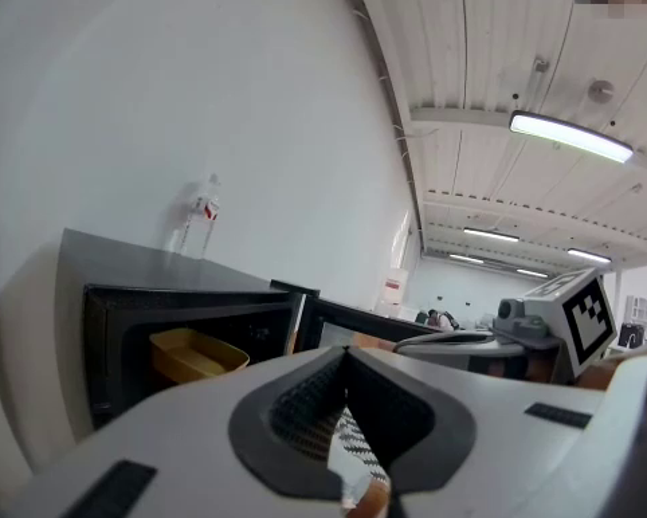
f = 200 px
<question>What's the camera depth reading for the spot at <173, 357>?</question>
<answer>Around 10.2 inches.</answer>
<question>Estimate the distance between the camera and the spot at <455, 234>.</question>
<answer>Roughly 145.9 inches from the viewpoint.</answer>
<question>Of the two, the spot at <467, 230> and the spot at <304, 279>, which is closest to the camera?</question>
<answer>the spot at <304, 279></answer>
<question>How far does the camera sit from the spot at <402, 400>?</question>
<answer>2.4 inches or so.</answer>
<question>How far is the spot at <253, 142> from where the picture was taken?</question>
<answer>24.3 inches, roughly.</answer>
